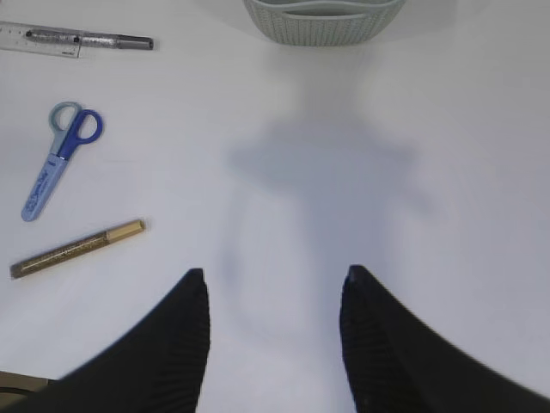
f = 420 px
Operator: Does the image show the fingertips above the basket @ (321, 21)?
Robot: No.
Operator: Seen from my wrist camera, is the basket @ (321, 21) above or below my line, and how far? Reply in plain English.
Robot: According to the wrist camera, the basket sits relative to the claw's center line at 5.5 cm up.
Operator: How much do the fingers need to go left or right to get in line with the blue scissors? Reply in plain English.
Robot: Relative to the jaws, the side-to-side position of the blue scissors is 20.2 cm to the left.
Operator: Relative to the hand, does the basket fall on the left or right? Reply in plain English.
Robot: Aligning the TCP with the basket requires a shift to the right.
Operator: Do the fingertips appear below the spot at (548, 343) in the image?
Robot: No.
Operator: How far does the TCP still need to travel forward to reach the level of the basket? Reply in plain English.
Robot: Along the tool axis, the basket sits beyond the tool tip by 27.8 cm.
